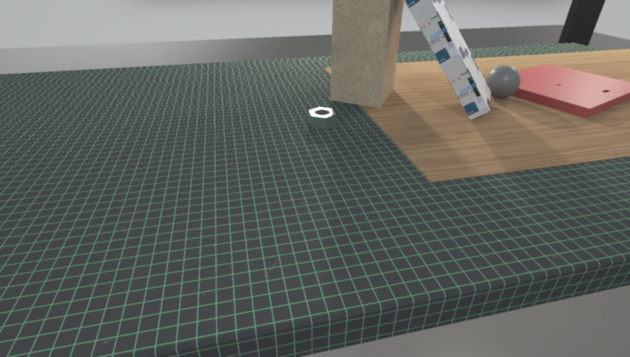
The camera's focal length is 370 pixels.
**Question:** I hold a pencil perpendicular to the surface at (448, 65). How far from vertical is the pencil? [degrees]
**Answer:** 90°

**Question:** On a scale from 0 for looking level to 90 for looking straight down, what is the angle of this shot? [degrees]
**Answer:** 32°

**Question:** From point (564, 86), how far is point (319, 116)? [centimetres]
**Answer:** 32.9 centimetres

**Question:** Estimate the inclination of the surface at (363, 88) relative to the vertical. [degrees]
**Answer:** 0°

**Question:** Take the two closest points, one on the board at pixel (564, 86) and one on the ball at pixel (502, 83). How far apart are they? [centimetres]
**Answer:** 0.3 centimetres

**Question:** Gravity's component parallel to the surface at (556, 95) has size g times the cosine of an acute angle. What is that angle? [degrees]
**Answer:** 88°

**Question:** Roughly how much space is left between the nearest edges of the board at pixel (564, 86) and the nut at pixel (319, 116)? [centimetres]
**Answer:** 24.1 centimetres

